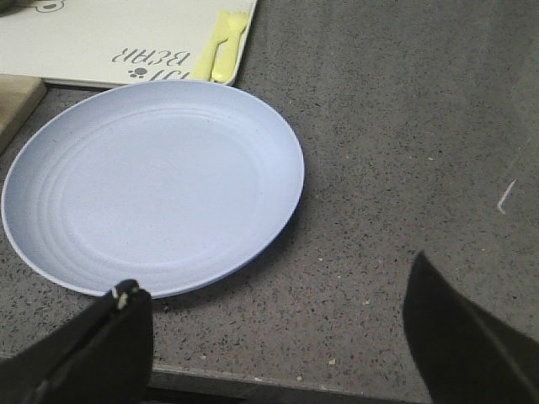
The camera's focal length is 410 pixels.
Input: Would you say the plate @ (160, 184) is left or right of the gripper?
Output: left
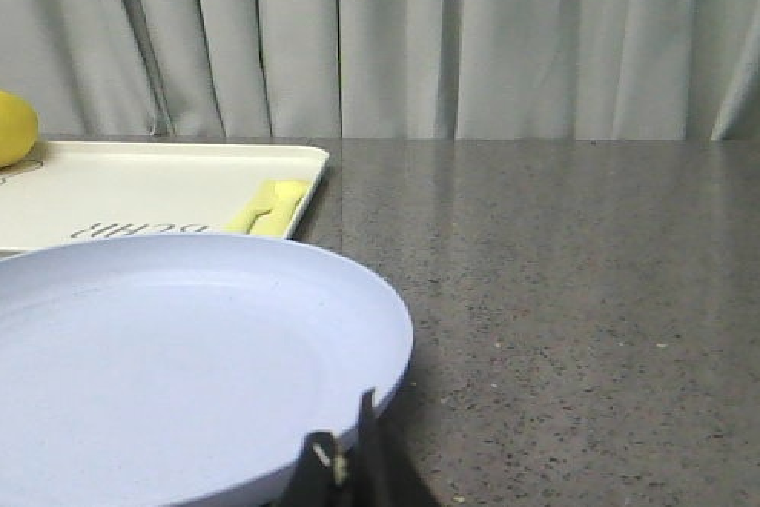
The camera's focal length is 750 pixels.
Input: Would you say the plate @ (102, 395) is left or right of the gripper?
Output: left
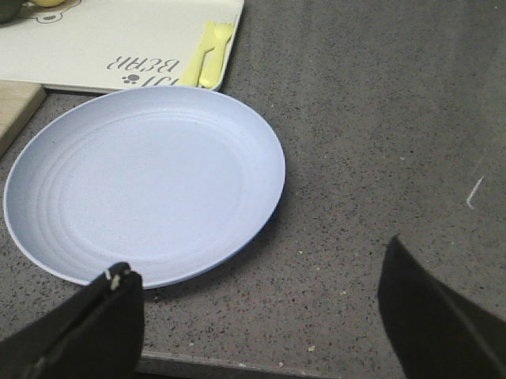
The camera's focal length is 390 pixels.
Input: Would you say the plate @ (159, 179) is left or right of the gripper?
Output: left
